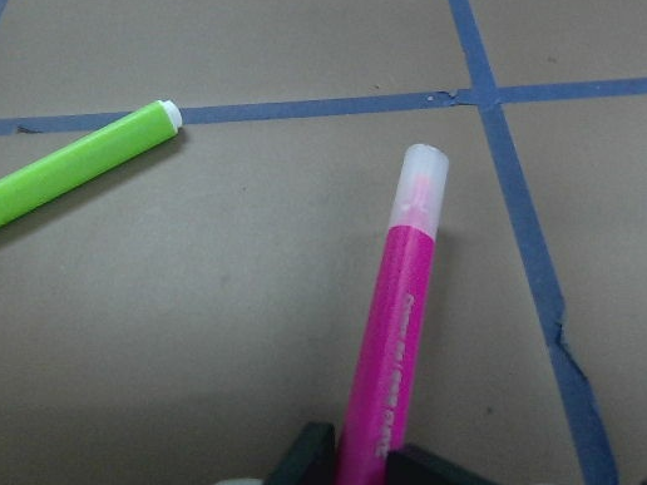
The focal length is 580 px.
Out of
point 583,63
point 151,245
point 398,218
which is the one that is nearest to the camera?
point 398,218

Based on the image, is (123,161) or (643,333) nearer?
(643,333)

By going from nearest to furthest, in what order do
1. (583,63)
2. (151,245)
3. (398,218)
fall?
(398,218) → (151,245) → (583,63)

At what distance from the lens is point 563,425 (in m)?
0.174

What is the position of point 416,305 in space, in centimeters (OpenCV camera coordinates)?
(2.7, 1.8, 16.6)

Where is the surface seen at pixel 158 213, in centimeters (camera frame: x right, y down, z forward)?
(-6.4, -1.1, 22.4)

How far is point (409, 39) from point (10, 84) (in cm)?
18.9

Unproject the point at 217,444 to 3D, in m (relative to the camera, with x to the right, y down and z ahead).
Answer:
(-0.032, 0.061, 0.174)

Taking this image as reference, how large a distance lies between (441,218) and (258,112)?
0.307ft

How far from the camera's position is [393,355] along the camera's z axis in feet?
0.502

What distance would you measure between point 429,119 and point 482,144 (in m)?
0.025

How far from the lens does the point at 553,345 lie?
0.617ft

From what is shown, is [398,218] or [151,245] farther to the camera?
[151,245]

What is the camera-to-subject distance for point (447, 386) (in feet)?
0.596

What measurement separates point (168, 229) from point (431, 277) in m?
0.099

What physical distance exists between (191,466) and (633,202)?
0.180m

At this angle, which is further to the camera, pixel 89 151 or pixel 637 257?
pixel 89 151

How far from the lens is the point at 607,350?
0.186 m

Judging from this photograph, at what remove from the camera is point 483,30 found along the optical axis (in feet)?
0.912

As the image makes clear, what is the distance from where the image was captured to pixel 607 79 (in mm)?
256

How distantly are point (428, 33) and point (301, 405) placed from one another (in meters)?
0.189

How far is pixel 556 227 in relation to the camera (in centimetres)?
21.3

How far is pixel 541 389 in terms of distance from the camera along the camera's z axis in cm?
18.0
